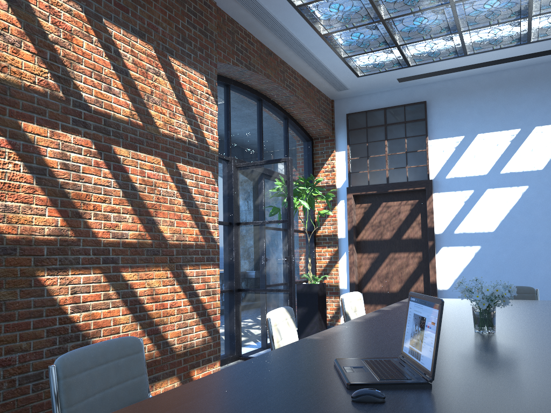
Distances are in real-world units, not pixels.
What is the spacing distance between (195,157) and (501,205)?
4.79 metres

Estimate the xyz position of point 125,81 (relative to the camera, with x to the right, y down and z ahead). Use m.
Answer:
(-1.21, -1.16, 3.85)

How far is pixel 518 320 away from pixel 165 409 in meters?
2.55

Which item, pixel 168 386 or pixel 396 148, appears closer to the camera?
pixel 168 386

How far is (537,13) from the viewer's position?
5.51m

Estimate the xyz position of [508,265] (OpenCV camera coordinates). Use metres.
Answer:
(3.41, 0.59, 6.97)

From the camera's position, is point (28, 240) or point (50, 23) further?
point (50, 23)

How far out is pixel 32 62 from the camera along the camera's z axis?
311 centimetres

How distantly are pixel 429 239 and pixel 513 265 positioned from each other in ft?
4.02

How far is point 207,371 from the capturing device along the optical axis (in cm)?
464

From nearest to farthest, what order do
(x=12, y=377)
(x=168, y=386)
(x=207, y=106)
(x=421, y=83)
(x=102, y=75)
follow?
(x=12, y=377) < (x=102, y=75) < (x=168, y=386) < (x=207, y=106) < (x=421, y=83)

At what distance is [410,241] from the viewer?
25.2ft

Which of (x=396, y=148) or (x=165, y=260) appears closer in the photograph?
(x=165, y=260)

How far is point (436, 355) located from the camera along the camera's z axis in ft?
5.01

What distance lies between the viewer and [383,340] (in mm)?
2429

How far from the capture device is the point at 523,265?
271 inches

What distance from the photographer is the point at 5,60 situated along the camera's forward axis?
9.66ft

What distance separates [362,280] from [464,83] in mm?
3519

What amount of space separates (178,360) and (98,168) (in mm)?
1843

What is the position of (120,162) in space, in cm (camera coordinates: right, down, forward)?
(-122, -50, 375)

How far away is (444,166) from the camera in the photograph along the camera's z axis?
7463 mm

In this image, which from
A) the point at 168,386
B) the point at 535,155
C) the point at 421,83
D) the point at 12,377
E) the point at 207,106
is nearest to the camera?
the point at 12,377

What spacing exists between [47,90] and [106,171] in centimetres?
70
